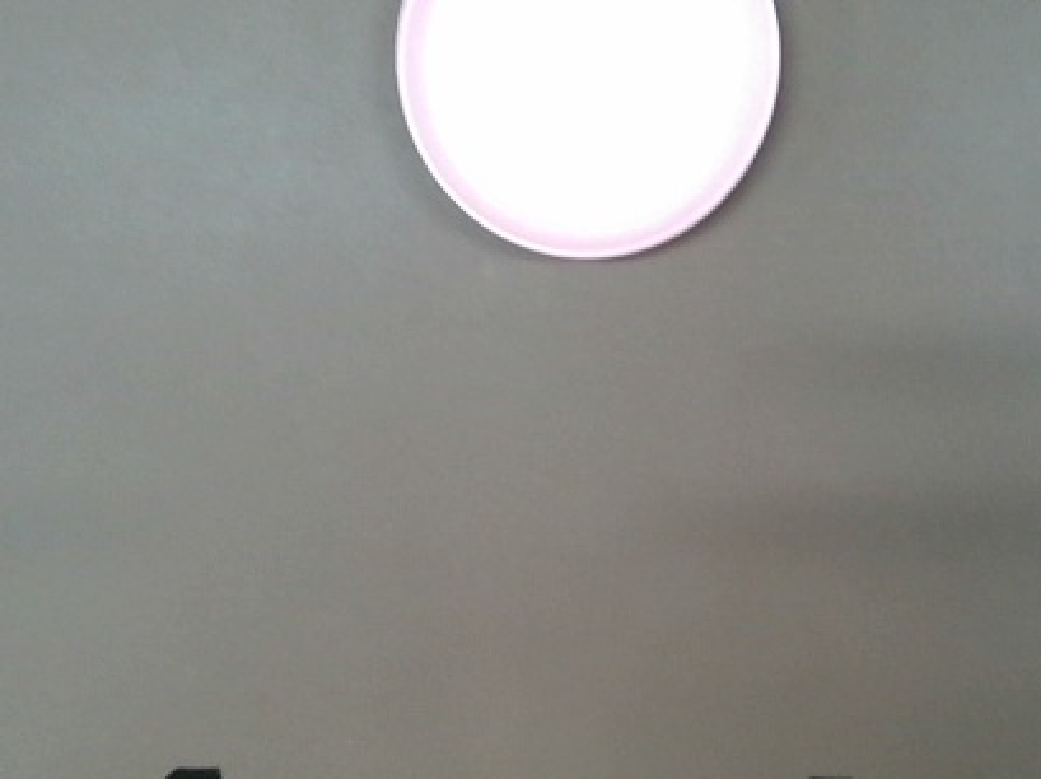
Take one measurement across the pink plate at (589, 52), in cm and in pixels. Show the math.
Physical span ≈ 19.9 cm
Edges: (395, 54), (780, 54)
Apparent span = 780 − 395 = 385 px
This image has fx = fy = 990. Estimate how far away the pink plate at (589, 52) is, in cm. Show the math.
Depth = focal length × physical span / apparent span = 990 × 19.9 / 385 = 51.2 cm
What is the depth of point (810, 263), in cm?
55.1
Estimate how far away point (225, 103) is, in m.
0.549
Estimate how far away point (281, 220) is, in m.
0.562
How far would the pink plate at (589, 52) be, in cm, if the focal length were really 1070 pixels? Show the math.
Depth = focal length × physical span / apparent span = 1070 × 19.9 / 385 = 55.3 cm
